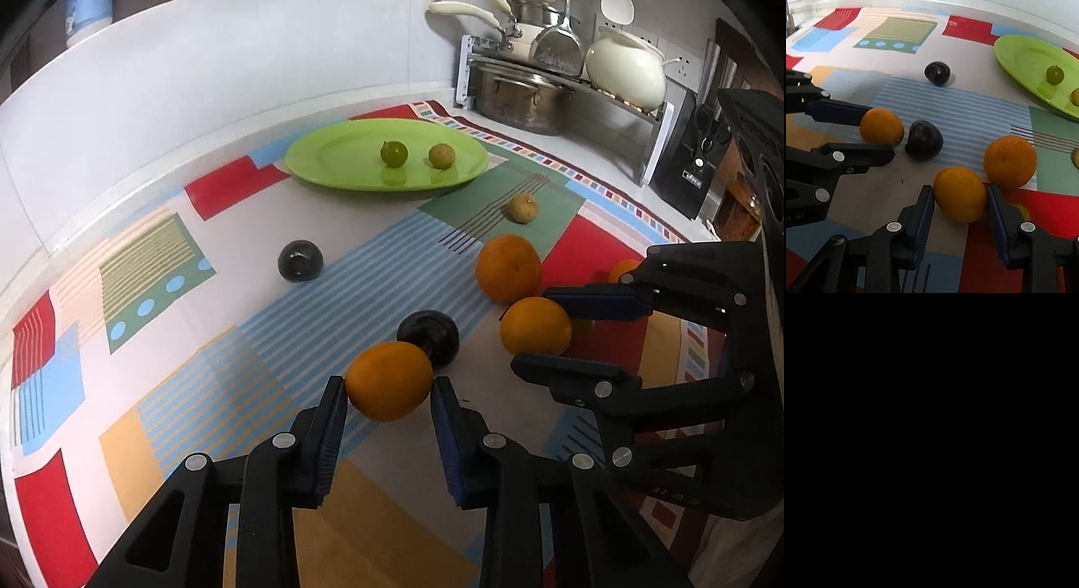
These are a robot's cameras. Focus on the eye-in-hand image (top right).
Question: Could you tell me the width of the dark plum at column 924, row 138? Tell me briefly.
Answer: About 0.027m, judging by the image.

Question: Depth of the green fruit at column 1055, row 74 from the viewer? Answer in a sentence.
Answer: The depth is 0.243m.

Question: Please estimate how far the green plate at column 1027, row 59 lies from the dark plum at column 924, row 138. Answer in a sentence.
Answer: It comes to 0.237m.

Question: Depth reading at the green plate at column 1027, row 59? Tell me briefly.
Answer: 0.286m, roughly.

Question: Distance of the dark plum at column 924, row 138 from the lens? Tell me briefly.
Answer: 0.138m, roughly.

